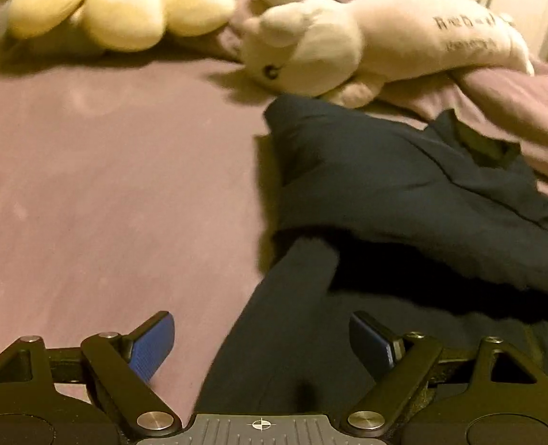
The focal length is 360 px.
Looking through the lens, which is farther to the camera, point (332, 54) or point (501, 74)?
point (501, 74)

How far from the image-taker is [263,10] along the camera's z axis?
447 mm

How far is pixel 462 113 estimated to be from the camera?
1.770ft

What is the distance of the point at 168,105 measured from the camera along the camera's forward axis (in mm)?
427

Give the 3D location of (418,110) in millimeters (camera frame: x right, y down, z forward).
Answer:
(249, -192, 560)

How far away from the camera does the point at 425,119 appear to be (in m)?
0.57

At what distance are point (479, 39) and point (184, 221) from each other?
1.896 ft

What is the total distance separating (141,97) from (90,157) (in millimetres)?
160

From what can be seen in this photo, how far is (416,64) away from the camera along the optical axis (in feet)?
1.66

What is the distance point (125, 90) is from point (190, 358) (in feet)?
1.30

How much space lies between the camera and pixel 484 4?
1469mm

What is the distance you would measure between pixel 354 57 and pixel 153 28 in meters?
0.32

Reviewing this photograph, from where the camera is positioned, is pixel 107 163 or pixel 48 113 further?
pixel 48 113

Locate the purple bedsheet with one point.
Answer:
(44,182)

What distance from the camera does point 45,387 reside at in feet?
0.20

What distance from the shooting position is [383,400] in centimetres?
6.9

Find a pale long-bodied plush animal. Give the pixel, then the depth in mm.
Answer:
(378, 44), 477 mm

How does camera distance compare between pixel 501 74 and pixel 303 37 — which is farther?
pixel 501 74

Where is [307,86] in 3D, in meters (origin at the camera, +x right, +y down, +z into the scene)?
(0.050, -0.199, 0.497)
